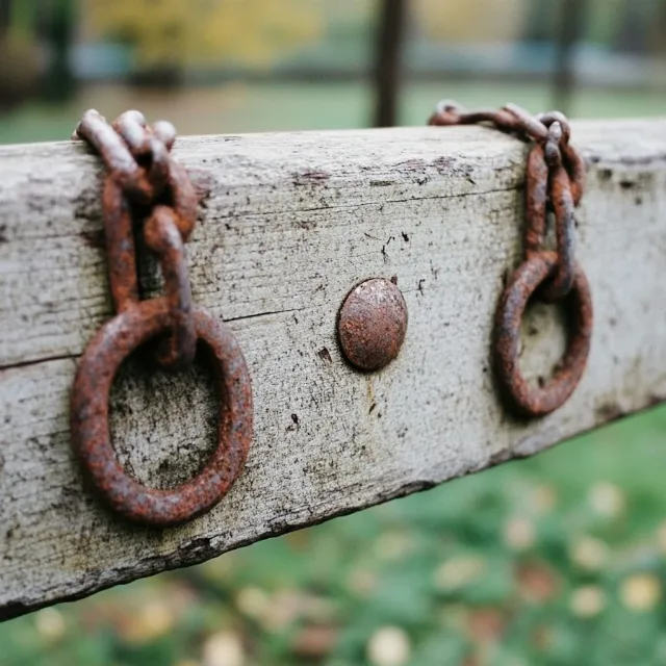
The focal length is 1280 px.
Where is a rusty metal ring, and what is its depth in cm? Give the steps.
Pixel: (99, 428)
Edge pixels: (147, 301), (170, 523)
Apparent span = √((170 - 147)² + (523 - 301)²) = 223 px
True span ≈ 6.8 cm
Distance from the camera = focal length × true span / apparent span = 1280 × 6.8 / 223 = 39.0 cm
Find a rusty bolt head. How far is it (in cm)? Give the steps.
Pixel: (373, 324)
Edge pixels: (364, 369), (381, 278)
Apparent span = √((381 - 364)² + (369 - 278)²) = 93 px
True span ≈ 3.3 cm
Distance from the camera = focal length × true span / apparent span = 1280 × 3.3 / 93 = 45.4 cm
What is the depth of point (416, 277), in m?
0.465
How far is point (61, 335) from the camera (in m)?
0.383
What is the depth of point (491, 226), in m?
0.484
